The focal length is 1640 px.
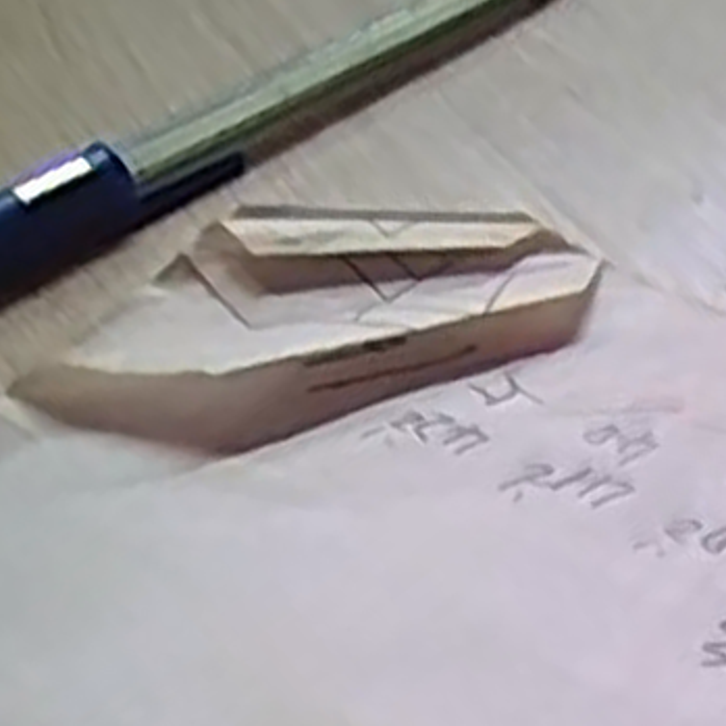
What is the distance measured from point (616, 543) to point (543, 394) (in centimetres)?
2.9

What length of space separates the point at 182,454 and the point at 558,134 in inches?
3.85

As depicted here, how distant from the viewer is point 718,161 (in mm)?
259

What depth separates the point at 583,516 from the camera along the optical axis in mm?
194

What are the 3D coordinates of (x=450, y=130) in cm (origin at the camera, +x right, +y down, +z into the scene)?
(1.5, -3.8, 27.2)

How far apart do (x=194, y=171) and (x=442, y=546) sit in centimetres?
9.3

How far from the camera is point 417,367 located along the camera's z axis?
0.215 metres

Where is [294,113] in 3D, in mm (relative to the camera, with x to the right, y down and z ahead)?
(-11, -40, 272)

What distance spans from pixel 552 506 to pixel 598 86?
11.1cm

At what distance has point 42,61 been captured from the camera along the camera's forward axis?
30.0cm

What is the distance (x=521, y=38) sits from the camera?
0.297 metres

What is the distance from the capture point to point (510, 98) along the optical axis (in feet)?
0.923

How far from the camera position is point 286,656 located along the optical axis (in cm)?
17.7

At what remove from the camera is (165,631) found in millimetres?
182

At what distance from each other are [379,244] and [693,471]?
57mm

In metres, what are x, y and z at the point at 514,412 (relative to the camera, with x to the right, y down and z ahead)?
(0.019, 0.006, 0.210)

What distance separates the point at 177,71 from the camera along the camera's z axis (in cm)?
29.9
